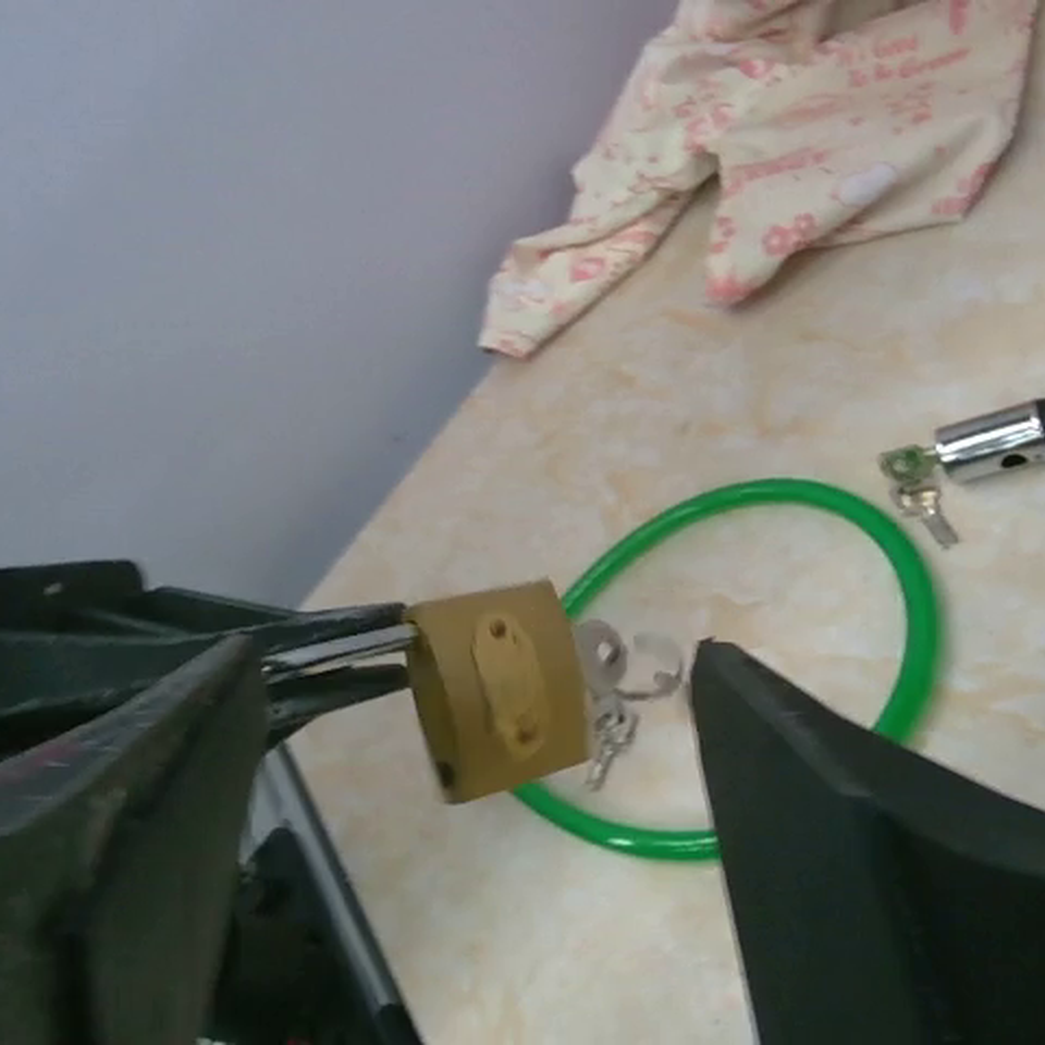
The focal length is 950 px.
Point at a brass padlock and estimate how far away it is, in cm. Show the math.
Position in the image: (497, 680)
Edge pixels: (476, 592), (520, 781)
Span in the image = √((520 − 476)² + (781 − 592)²) = 194 px
True span ≈ 3.6 cm
Distance = focal length × true span / span in the image = 950 × 3.6 / 194 = 17.6 cm
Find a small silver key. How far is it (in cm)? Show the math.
Position in the image: (915, 499)
Edge pixels: (905, 485), (959, 539)
Span in the image = √((959 − 905)² + (539 − 485)²) = 76 px
True span ≈ 3.4 cm
Distance = focal length × true span / span in the image = 950 × 3.4 / 76 = 42.5 cm
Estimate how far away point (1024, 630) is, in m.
0.354
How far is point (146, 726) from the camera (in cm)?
10.3
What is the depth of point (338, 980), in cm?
48.0
